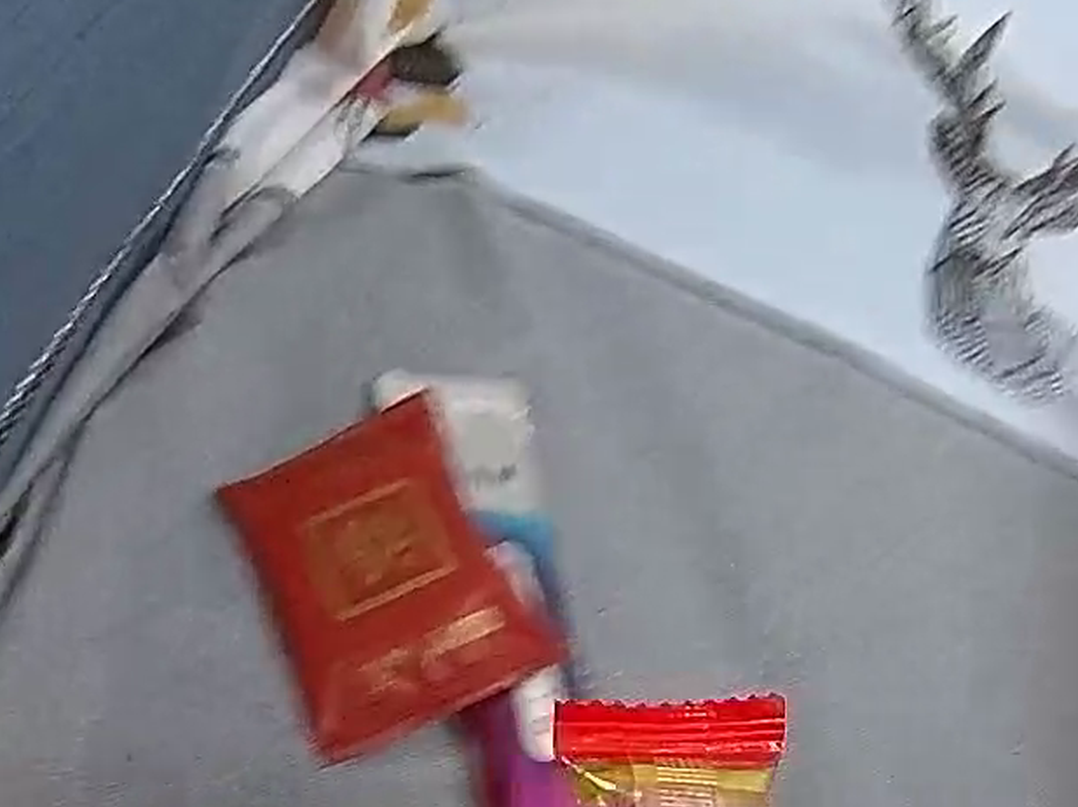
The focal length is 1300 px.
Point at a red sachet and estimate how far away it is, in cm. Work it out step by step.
Position in the image: (391, 610)
Edge pixels: (276, 630), (477, 533)
Size in pixels = sqrt((477 - 276)**2 + (630 - 533)**2) = 223 px
Physical size ~ 5.1 cm
Distance = focal length * physical size / size in pixels = 1300 * 5.1 / 223 = 29.7 cm
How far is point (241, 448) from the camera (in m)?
0.311
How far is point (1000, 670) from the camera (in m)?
0.369
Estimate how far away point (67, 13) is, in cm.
20.3
